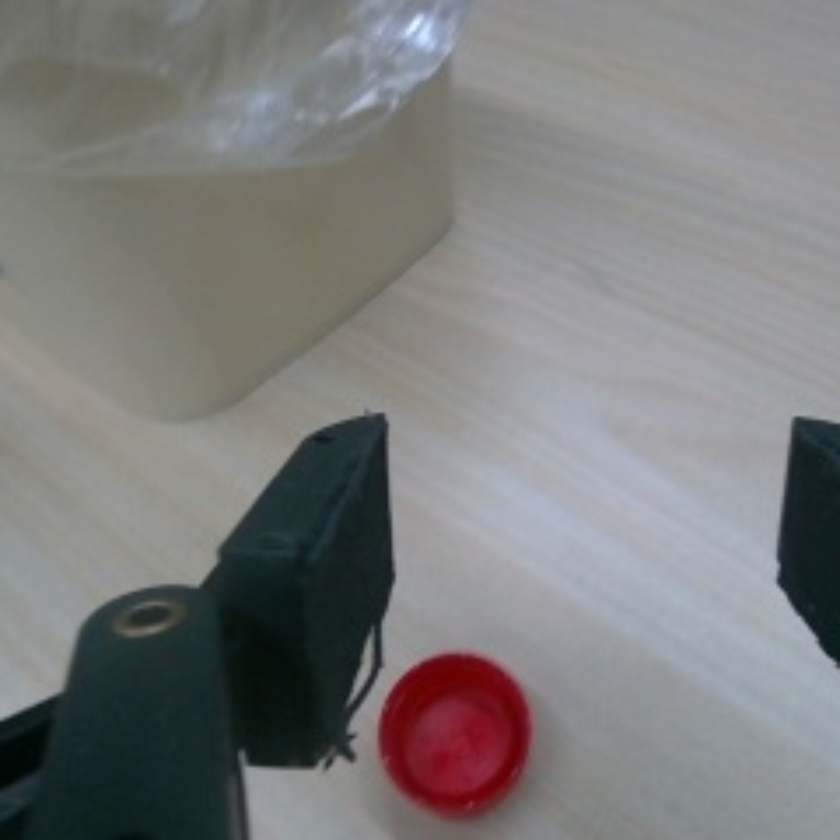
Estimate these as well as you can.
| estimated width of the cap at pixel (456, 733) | 0.03 metres |
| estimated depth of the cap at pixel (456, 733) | 0.17 metres |
